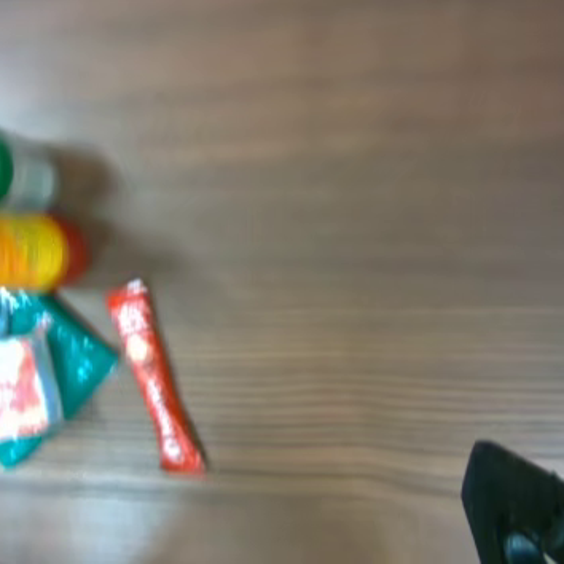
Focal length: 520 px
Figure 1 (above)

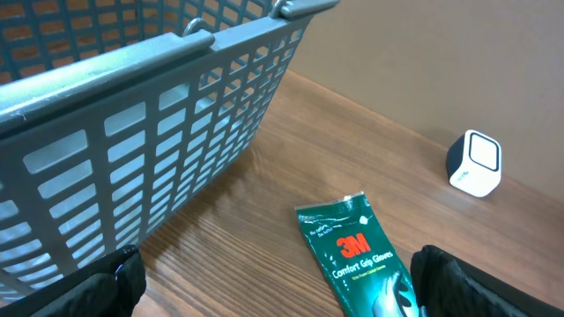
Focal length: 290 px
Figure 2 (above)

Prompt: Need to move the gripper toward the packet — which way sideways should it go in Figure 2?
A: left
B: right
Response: B

